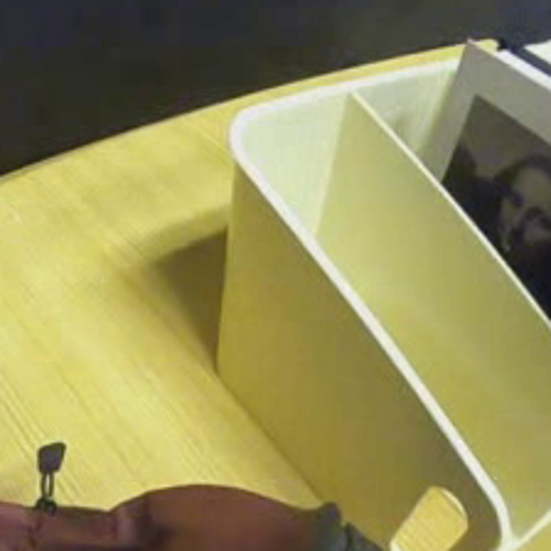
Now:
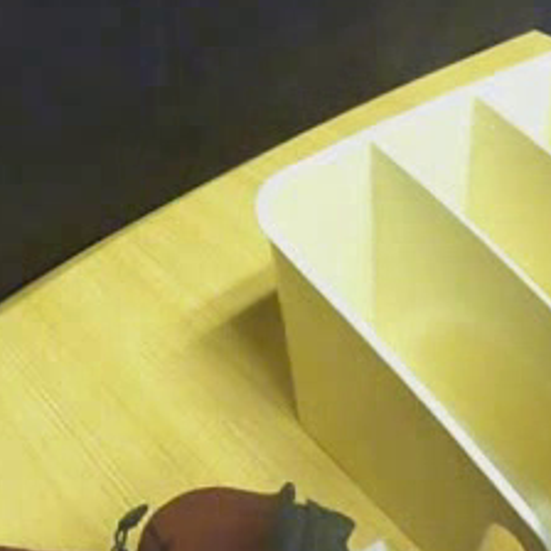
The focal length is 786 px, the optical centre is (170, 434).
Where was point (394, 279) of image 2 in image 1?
[348, 237]
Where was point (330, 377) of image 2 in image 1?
[265, 327]
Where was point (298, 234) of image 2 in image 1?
[269, 174]
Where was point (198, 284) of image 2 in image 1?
[122, 222]
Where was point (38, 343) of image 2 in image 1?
out of view
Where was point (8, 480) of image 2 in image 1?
out of view
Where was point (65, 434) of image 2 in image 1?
out of view
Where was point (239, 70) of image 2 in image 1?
[210, 15]
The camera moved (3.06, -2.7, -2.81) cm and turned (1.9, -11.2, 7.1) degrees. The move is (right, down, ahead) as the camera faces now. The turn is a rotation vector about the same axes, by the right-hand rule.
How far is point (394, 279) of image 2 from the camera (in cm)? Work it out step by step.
Same point in image 1: (348, 237)
Lens distortion: too large to triangulate
Depth by eye ≈ 43.0 cm
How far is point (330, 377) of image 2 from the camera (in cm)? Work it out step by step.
Same point in image 1: (265, 327)
Lens distortion: too large to triangulate
Depth by eye ≈ 39.9 cm
